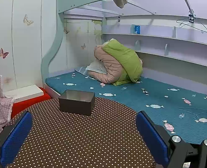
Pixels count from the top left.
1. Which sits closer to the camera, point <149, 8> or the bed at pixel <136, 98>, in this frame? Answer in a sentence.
The nearer to the camera, of point <149, 8> and the bed at pixel <136, 98>, is the bed at pixel <136, 98>.
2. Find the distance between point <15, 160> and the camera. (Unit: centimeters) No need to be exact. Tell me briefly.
Point <15, 160> appears at a camera distance of 26 centimeters.
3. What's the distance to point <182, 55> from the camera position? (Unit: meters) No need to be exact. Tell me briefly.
The camera is separated from point <182, 55> by 1.40 meters.
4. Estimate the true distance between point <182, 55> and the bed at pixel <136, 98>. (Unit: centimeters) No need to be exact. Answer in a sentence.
Going straight from point <182, 55> to the bed at pixel <136, 98> covers 85 centimeters.
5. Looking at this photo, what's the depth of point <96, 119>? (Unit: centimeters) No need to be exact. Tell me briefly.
The distance from the camera to point <96, 119> is 52 centimeters.
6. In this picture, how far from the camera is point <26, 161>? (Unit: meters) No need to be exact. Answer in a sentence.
From the viewpoint of this photo, point <26, 161> is 0.27 meters away.
